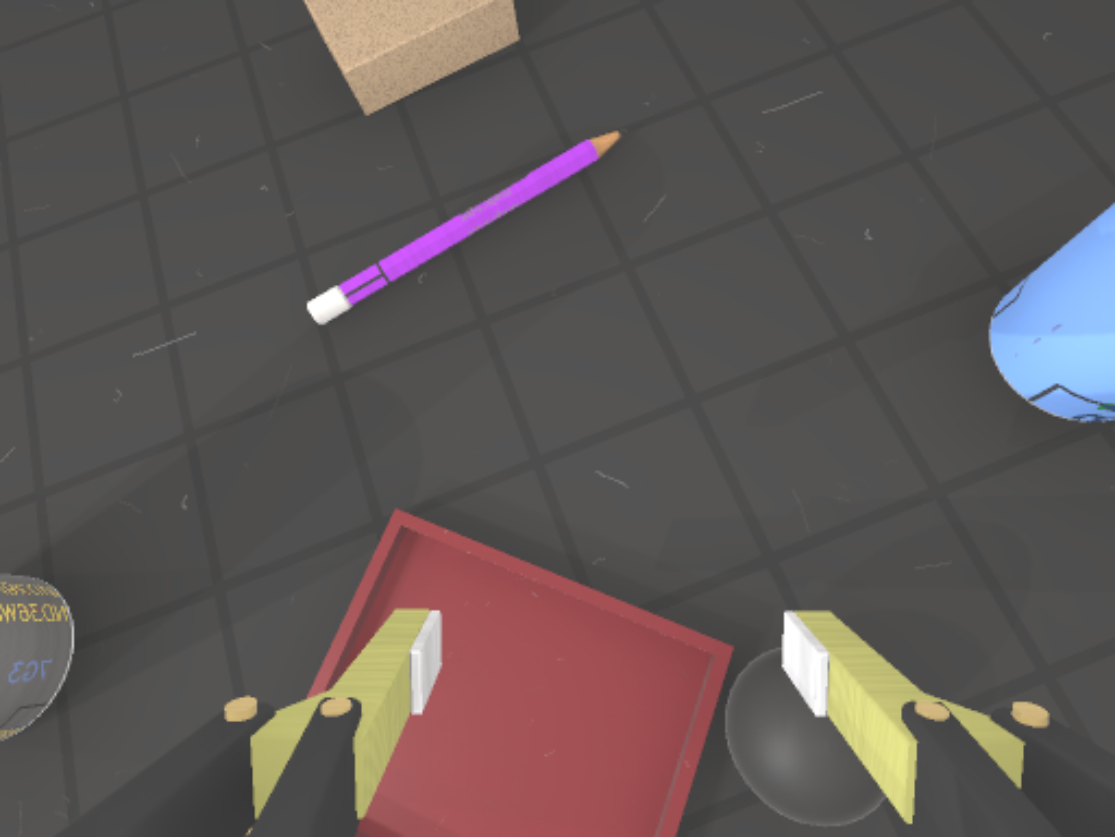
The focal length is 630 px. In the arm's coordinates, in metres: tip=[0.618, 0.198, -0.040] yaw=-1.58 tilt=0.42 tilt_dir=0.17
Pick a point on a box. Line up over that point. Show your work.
Box: at (408, 42)
Where the gripper would land: (613, 633)
Gap right in the image ~ -0.077 m
Gap up in the image ~ 0.225 m
Image right, in the arm's axes = (cos(yaw), sin(yaw)) = (cos(-1.58), sin(-1.58)) = (-0.009, -1.000)
Image up, in the arm's axes = (-sin(yaw), cos(yaw)) = (1.000, -0.009)
Move = gap right * image right + gap up * image up = -0.077 * (-0.009, -1.000) + 0.225 * (1.000, -0.009) = (0.226, 0.075) m
Target = tip + move = (0.618, 0.198) + (0.226, 0.075) = (0.844, 0.273) m
Distance to move = sqrt(0.226**2 + 0.075**2) = 0.238 m
Lined up before moving (within 0.02 m)? 0.238 >= 0.02, so no
